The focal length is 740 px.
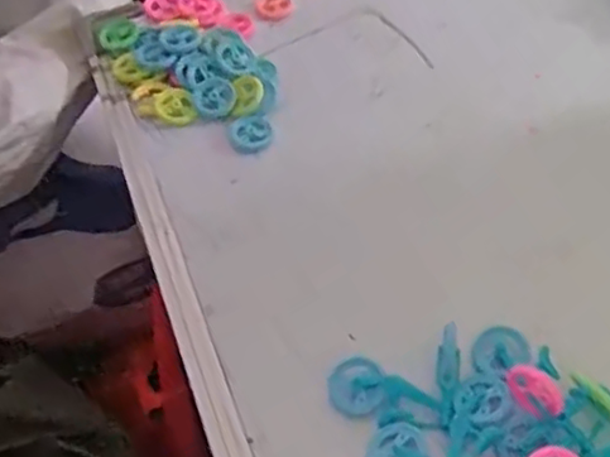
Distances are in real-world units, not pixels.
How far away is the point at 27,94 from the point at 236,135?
0.487 feet

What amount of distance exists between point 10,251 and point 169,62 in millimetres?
290

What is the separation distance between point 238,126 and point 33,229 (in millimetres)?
294

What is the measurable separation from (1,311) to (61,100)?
0.33 metres

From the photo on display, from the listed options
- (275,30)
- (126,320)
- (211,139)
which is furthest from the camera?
(126,320)

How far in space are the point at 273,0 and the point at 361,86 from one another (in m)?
0.12

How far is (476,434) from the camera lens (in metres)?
0.35

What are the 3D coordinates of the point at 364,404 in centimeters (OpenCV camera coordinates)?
(3.0, 8.8, 37.0)

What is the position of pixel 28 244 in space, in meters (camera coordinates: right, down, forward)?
(-0.252, 0.014, 0.706)

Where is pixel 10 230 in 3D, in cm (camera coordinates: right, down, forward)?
(-26.5, 0.1, 69.7)

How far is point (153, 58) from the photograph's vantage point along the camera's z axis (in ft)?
1.73

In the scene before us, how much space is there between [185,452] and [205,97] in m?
0.28

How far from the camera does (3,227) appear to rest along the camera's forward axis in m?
0.69

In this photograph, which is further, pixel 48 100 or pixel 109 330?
pixel 109 330

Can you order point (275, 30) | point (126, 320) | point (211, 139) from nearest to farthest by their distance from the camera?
1. point (211, 139)
2. point (275, 30)
3. point (126, 320)

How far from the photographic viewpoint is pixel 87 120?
60.5 cm

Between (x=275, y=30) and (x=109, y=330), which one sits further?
(x=109, y=330)

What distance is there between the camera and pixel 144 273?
752mm

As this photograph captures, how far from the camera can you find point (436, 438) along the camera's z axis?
13.99 inches

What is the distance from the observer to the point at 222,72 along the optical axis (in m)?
0.52

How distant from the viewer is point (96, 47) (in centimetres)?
54.3

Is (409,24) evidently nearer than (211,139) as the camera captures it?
No

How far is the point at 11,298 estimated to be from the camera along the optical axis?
0.77 metres
